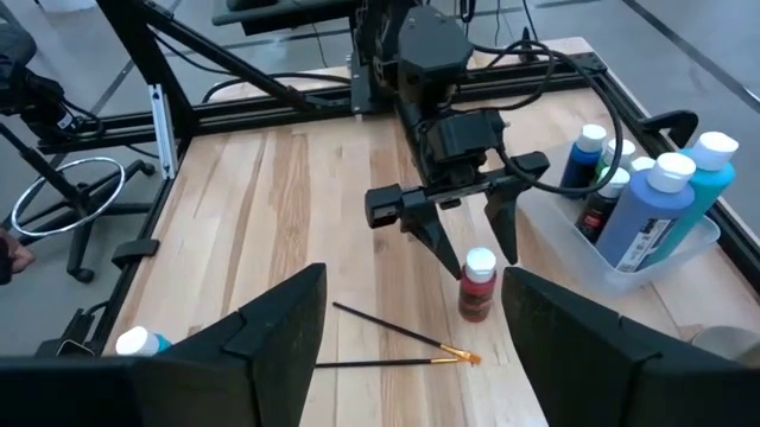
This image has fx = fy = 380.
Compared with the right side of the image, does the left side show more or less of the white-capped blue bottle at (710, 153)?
Less
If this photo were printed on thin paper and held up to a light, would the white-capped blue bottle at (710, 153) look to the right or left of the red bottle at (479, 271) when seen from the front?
Right
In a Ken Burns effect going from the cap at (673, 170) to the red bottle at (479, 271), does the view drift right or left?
Left
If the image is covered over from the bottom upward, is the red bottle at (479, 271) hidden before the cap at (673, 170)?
Yes
